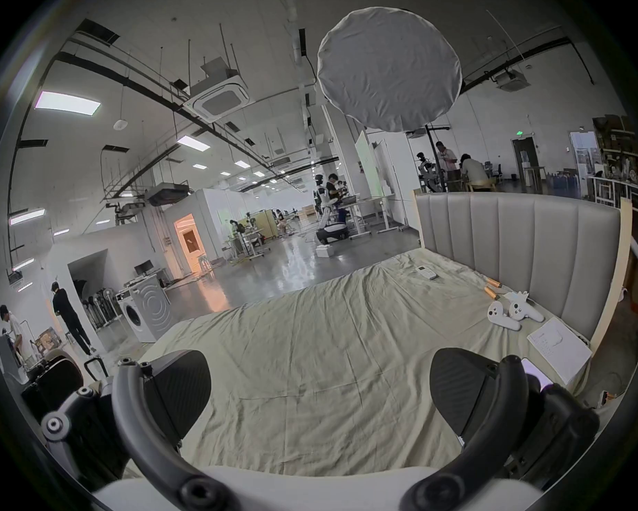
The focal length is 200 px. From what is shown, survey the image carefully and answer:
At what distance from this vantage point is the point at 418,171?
2.336m

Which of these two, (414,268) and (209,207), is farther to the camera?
(209,207)

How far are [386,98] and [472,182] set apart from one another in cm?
296.7

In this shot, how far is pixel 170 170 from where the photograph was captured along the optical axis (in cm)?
569.8

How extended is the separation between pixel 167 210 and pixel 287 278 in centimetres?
689.0

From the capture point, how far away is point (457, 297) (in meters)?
0.615

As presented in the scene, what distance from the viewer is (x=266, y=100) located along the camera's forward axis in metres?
5.165

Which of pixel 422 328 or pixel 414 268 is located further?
pixel 414 268

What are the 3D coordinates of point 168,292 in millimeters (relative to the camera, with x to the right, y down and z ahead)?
(-4920, 1192, 5115)

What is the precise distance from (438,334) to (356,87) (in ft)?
4.270

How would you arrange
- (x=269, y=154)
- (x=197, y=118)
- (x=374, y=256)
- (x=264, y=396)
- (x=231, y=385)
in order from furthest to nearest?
(x=269, y=154)
(x=197, y=118)
(x=374, y=256)
(x=231, y=385)
(x=264, y=396)

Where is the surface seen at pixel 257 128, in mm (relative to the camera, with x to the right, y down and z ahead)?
(-2511, -5156, 6615)

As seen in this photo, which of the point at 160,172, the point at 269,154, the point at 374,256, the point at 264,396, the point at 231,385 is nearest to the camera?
the point at 264,396

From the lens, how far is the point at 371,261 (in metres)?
2.561

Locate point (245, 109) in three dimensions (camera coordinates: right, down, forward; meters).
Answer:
(-2.550, -5.048, 5.247)

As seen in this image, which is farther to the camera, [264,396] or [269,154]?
[269,154]

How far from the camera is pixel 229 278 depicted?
437.5 cm

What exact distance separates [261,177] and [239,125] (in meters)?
2.358

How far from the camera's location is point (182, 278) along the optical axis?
6.286 metres

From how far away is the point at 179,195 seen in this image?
596.8 cm

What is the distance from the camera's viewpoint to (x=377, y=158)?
3.932 meters

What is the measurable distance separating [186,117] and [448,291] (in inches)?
187.88

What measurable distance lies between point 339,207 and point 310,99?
4.695m
